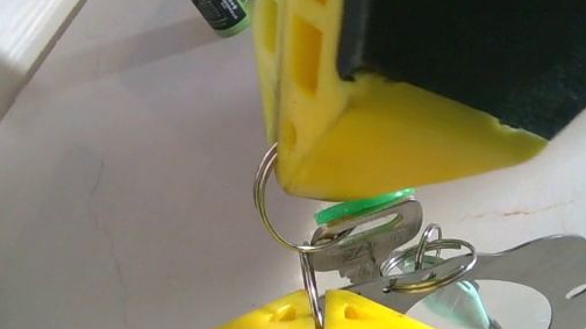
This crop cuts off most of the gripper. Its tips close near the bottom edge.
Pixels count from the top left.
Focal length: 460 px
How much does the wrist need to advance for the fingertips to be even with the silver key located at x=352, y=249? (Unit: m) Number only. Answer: 0.011
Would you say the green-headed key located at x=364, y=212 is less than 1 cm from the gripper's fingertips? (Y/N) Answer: N
